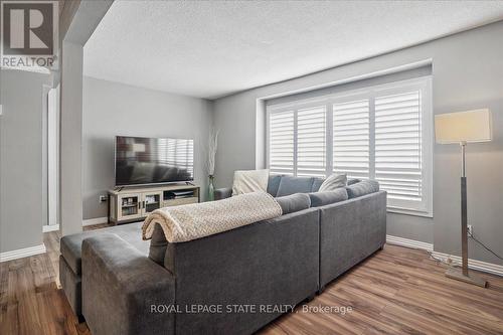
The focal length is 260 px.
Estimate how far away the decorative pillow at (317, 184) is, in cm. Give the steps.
Opposite edges: (320, 177), (315, 192)
Physical span ~ 22.1 cm
Apparent span = sqrt((320 - 315)**2 + (192 - 177)**2) = 16 px
Depth = focal length * physical span / apparent span = 260 * 22.1 / 16 = 359.1 cm
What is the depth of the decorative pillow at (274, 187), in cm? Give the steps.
Opposite edges: (281, 174), (273, 196)
Physical span ~ 38.5 cm
Apparent span = sqrt((281 - 273)**2 + (196 - 174)**2) = 23 px
Depth = focal length * physical span / apparent span = 260 * 38.5 / 23 = 435.2 cm
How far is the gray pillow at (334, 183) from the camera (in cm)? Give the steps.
Opposite edges: (319, 188), (347, 180)
Physical span ~ 35.8 cm
Apparent span = sqrt((347 - 319)**2 + (188 - 180)**2) = 29 px
Depth = focal length * physical span / apparent span = 260 * 35.8 / 29 = 321.0 cm
